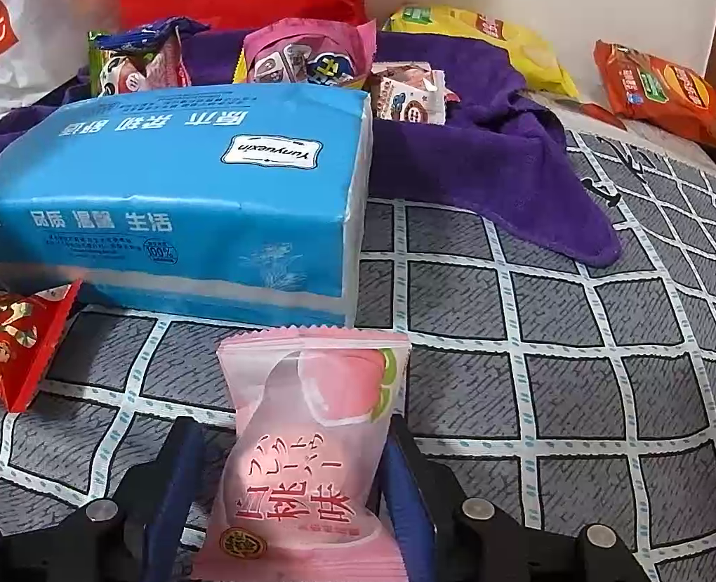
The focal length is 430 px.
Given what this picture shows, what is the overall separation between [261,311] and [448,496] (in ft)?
0.277

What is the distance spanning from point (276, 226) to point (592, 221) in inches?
5.97

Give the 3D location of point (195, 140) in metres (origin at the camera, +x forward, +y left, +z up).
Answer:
(0.122, 0.049, 0.048)

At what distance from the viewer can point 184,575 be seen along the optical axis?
8.5cm

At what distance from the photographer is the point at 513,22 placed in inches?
15.64

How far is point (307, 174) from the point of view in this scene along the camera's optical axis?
11.3cm

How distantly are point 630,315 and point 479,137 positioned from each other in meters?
0.100

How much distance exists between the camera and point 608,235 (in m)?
0.182

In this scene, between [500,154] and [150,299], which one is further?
[500,154]

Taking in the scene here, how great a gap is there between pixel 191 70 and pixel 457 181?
0.274 metres

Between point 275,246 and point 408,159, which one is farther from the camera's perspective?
point 408,159

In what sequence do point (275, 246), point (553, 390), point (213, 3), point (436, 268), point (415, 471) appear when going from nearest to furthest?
point (415, 471)
point (275, 246)
point (553, 390)
point (436, 268)
point (213, 3)

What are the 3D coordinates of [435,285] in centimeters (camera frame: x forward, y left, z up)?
(16.5, -3.0, 0.2)

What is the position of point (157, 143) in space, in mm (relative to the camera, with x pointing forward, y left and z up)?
(122, 62, 49)

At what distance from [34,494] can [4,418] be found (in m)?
0.035

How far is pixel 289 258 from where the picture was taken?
11.6cm

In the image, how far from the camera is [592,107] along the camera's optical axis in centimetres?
34.7

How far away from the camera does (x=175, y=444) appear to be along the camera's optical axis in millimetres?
91

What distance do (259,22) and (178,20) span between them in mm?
125

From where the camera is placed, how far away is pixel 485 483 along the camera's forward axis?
0.367 feet

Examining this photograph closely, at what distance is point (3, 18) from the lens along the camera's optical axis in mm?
255

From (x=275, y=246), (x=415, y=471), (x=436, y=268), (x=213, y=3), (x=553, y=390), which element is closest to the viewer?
(x=415, y=471)

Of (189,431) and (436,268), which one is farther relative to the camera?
(436,268)
